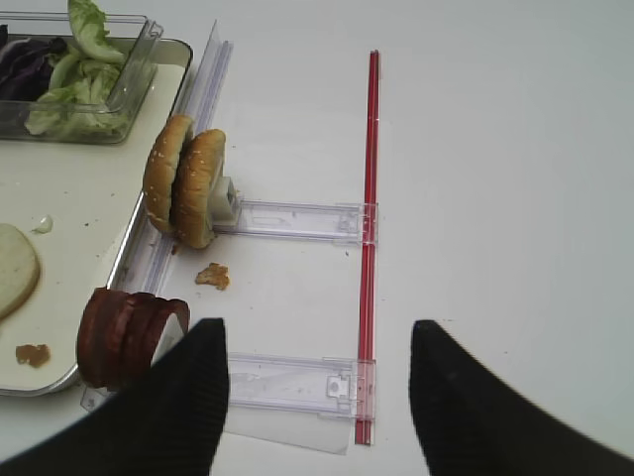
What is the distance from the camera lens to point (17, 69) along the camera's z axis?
0.466 metres

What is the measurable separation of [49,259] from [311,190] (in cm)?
21.6

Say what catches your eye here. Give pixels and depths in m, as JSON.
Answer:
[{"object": "tabletop", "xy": [495, 148], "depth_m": 0.446}, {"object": "tray", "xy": [100, 213], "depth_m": 0.407}, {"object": "meat patties", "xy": [124, 335], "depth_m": 0.287}]

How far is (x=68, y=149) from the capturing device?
44.8 cm

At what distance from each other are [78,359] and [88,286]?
0.105 metres

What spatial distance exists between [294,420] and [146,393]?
251mm

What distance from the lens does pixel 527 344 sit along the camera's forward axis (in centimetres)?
34.1

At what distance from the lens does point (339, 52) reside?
20.86 inches

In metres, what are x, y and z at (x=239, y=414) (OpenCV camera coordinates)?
(-0.052, 0.124, 0.316)

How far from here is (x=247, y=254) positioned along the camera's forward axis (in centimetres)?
38.5

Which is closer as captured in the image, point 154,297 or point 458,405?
point 458,405

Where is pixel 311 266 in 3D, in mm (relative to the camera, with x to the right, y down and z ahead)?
(-7, 34, 378)

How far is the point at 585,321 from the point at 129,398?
352mm

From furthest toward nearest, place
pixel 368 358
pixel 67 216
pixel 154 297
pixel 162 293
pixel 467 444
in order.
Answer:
pixel 67 216, pixel 162 293, pixel 368 358, pixel 154 297, pixel 467 444

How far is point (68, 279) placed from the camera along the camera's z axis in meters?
0.371

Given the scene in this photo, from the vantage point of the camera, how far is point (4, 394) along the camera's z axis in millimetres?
311

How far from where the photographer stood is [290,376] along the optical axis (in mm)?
329

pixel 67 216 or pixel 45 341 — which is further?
pixel 67 216
